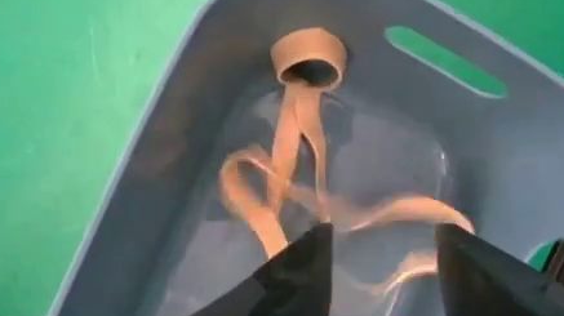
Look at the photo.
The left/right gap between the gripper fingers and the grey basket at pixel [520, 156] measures 84 mm right.
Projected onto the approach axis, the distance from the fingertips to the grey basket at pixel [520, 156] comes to 104 mm.
